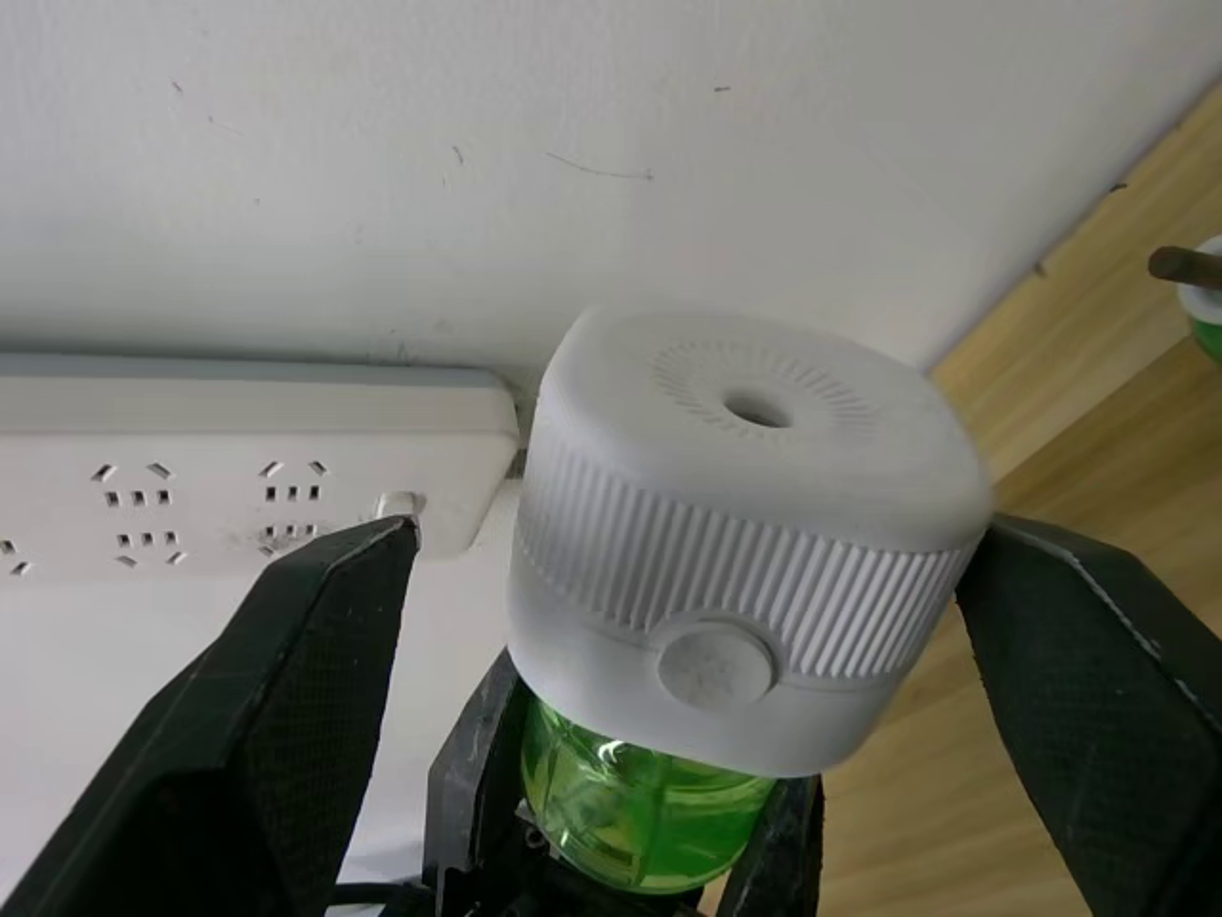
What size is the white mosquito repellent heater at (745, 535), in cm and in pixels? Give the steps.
Real size: about 6.2 cm
Opposite edges: (691, 760), (795, 329)
Apparent size = sqrt((795 - 691)^2 + (760 - 329)^2) = 443 px
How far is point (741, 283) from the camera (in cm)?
25.5
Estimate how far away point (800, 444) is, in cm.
8.4
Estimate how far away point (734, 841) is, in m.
0.12
